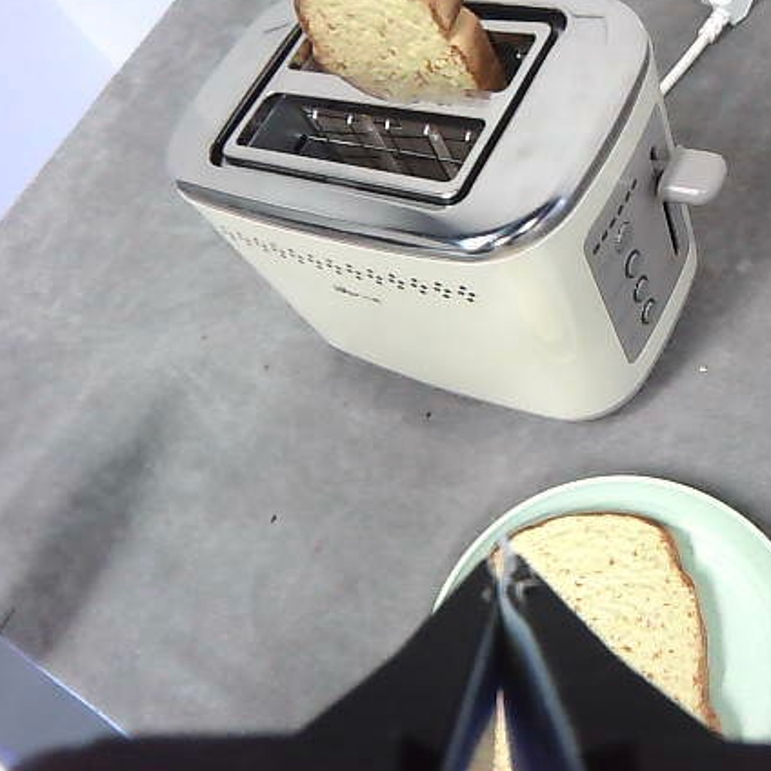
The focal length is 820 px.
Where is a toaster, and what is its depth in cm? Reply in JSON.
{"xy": [455, 226], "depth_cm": 34.5}
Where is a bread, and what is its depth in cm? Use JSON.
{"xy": [617, 597], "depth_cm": 40.9}
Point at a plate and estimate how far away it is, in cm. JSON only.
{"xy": [762, 624], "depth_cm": 40.1}
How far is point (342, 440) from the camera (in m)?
0.545
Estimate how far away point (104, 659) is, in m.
0.528
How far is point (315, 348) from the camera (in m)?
0.591
